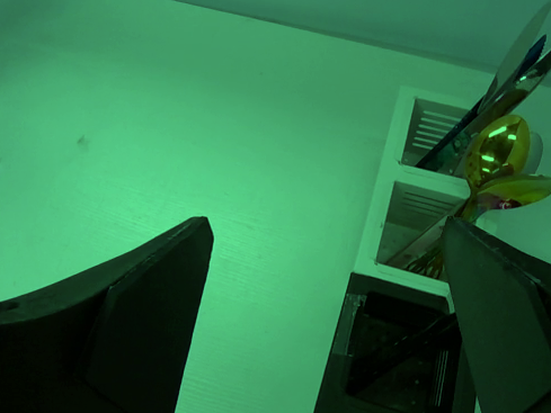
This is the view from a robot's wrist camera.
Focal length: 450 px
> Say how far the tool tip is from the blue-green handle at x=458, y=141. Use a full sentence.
The gap between the jaw tips and the blue-green handle at x=458, y=141 is about 0.300 meters.
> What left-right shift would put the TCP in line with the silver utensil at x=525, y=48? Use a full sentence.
For the fingers to line up with the silver utensil at x=525, y=48, the hand should shift 0.166 meters right.
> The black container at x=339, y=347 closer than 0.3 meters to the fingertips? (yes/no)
yes
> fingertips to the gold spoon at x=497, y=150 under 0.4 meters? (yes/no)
yes
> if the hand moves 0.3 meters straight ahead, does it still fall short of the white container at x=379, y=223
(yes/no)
no
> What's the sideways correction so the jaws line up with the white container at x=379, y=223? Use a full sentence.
Centering the tool tip on the white container at x=379, y=223 calls for a sideways translation of 0.044 meters right.
